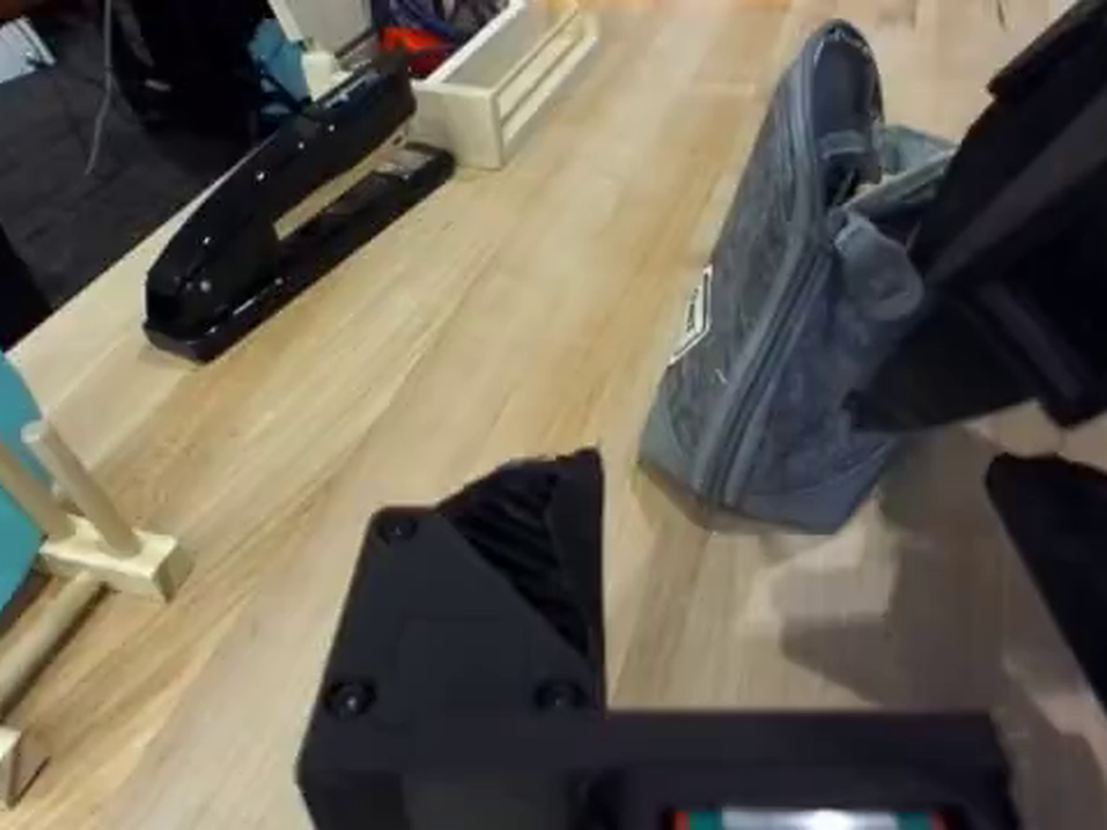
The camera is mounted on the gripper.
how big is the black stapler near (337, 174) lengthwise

165 mm

